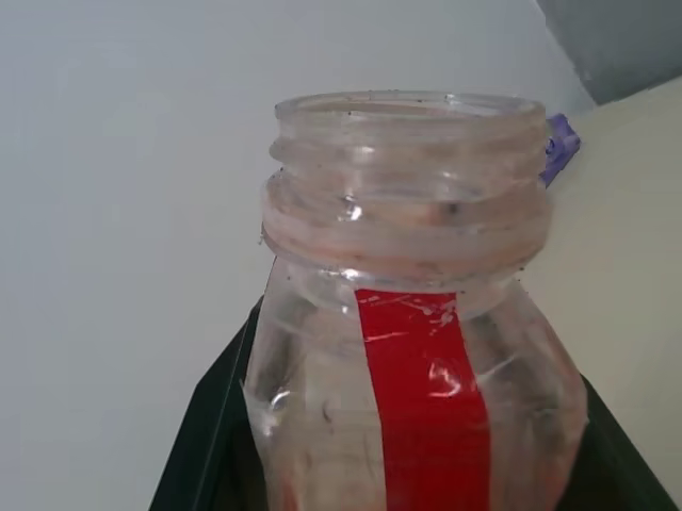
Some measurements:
Operator: Pixel <215, 435> and pixel <578, 64>: which of them is farther from the lens?
Robot: pixel <578, 64>
Operator: Pixel <550, 40>: more than 20 in from the lens or not?
Robot: yep
Operator: Pixel <550, 40> is how far from pixel <215, 435>, in inches? Leave out the unit.
Robot: 34.7
